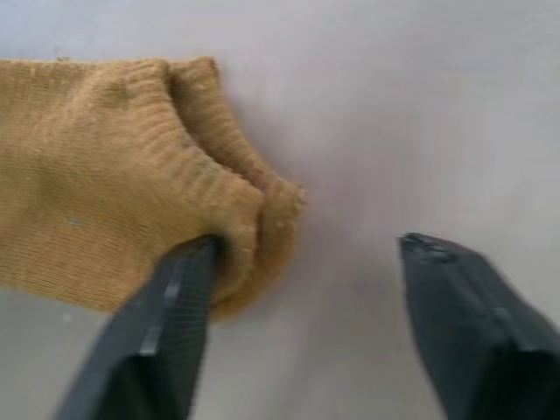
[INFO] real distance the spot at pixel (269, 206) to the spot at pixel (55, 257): 0.074 metres.
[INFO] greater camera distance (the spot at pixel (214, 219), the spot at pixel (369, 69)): The spot at pixel (369, 69).
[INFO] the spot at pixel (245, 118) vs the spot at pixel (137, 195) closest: The spot at pixel (137, 195).
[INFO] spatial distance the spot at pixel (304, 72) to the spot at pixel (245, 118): 0.029 metres.
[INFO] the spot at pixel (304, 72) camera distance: 0.128 metres.
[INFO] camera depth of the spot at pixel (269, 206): 0.098 metres.
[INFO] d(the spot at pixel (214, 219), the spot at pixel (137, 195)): 0.027 metres.
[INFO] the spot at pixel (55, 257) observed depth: 0.112 metres.
